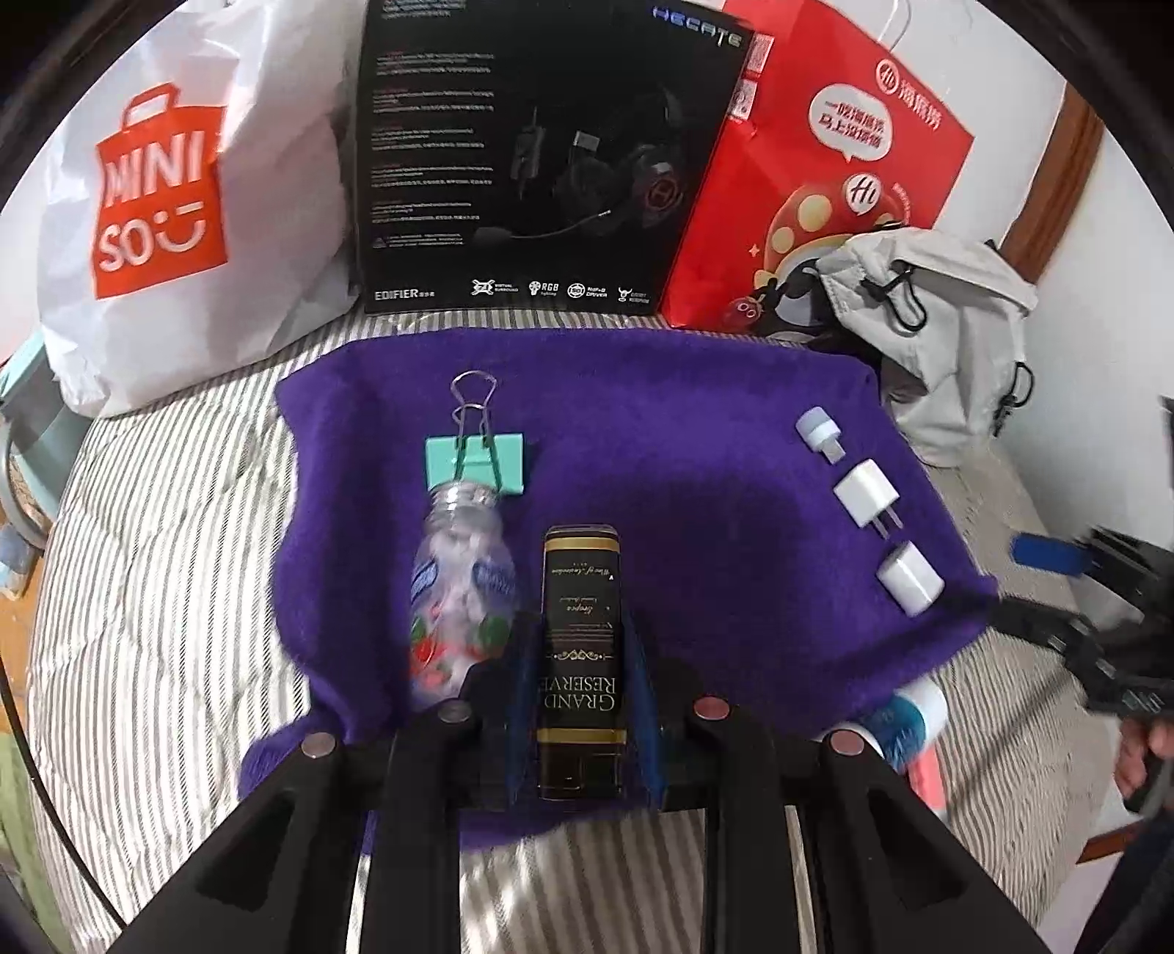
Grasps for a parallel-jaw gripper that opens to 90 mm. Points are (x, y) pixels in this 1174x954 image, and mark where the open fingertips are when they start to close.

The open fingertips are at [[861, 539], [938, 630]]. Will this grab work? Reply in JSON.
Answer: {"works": false, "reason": "blocked"}

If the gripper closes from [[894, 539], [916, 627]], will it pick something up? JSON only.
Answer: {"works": false, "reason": "blocked"}

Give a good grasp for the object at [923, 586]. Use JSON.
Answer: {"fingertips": [[877, 547], [928, 614]]}

